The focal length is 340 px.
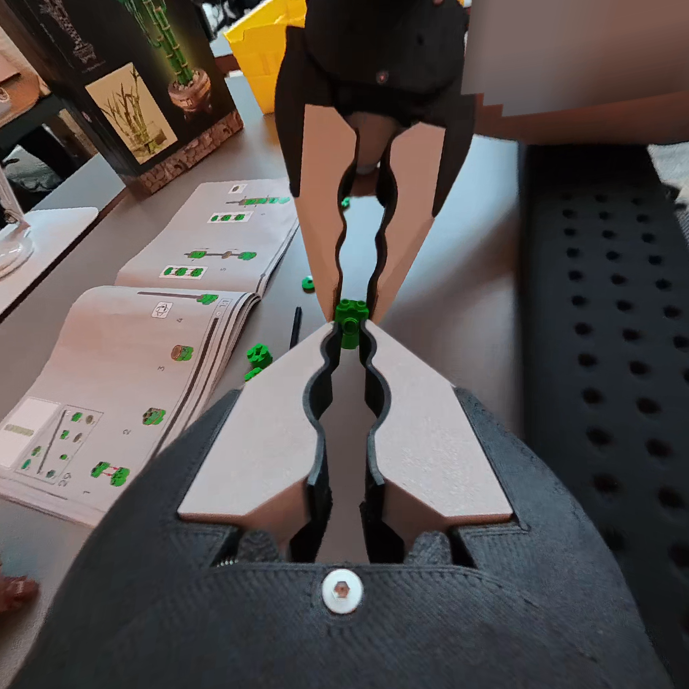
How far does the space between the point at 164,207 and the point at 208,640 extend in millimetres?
499

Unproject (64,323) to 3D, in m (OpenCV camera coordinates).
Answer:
(-0.276, -0.020, 0.344)

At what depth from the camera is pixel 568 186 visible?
0.266 metres

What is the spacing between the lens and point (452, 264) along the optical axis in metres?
0.275

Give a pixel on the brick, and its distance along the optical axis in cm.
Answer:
(351, 310), 16.1 cm

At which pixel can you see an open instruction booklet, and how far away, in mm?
(123, 366), 283 mm

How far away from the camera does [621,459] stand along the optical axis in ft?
0.488

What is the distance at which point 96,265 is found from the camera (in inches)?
15.58

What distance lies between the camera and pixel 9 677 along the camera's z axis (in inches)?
6.82

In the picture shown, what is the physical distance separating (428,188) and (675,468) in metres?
0.166

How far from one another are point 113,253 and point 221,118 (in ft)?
0.866

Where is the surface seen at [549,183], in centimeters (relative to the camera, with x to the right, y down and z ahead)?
(16.6, -13.0, 27.5)

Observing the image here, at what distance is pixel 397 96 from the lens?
0.160 meters

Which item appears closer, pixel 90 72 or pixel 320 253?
pixel 320 253

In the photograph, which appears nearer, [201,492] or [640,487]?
[201,492]

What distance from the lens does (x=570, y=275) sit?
0.718 ft

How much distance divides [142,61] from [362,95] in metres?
0.417

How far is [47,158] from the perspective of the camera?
6.864 ft

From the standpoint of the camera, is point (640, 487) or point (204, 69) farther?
point (204, 69)

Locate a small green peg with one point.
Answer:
(349, 335)
